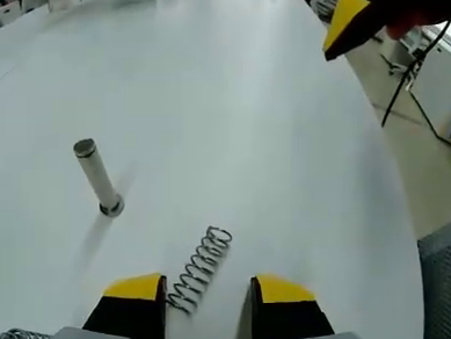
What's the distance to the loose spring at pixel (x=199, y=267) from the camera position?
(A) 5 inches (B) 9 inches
(A) 5 inches
